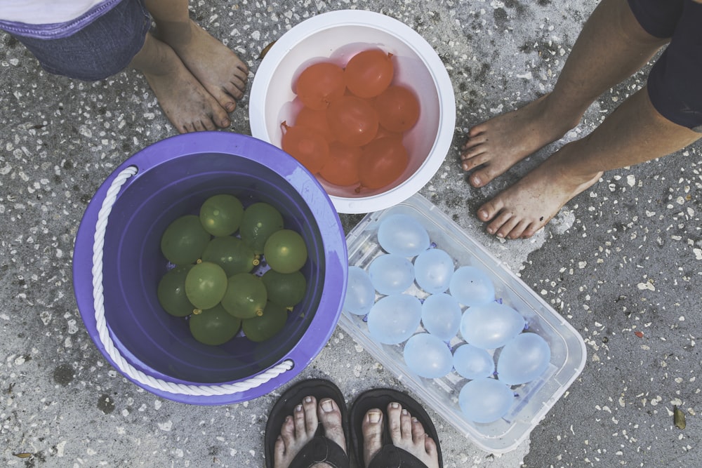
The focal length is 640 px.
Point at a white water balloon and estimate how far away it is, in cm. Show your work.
Location: (491, 325)
Endpoints: (460, 328), (524, 322)
Size in the image = sqrt((524 - 460)^2 + (328 - 322)^2) = 64 px
Actual size: about 10.1 cm
Depth = focal length * actual size / size in the image = 640 * 10.1 / 64 = 101.0 cm
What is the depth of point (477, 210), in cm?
103.8
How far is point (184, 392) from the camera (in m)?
0.723
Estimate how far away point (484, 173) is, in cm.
101.1
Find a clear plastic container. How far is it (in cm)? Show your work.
Location: (510, 295)
Endpoints: (371, 213), (543, 415)
Size in the image = sqrt((543 - 371)^2 + (415 - 213)^2) = 265 px
Actual size: about 41.9 cm
Depth = focal length * actual size / size in the image = 640 * 41.9 / 265 = 101.2 cm
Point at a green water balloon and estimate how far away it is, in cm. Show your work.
Location: (230, 255)
Endpoints: (205, 247), (257, 263)
Size in the image = sqrt((257 - 205)^2 + (263 - 247)^2) = 54 px
Actual size: about 7.5 cm
Depth = focal length * actual size / size in the image = 640 * 7.5 / 54 = 88.9 cm
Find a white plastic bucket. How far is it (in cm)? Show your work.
Location: (339, 50)
Endpoints: (276, 42), (447, 149)
Size in the image = sqrt((447 - 276)^2 + (149 - 42)^2) = 202 px
Actual size: about 27.6 cm
Depth = focal length * actual size / size in the image = 640 * 27.6 / 202 = 87.4 cm
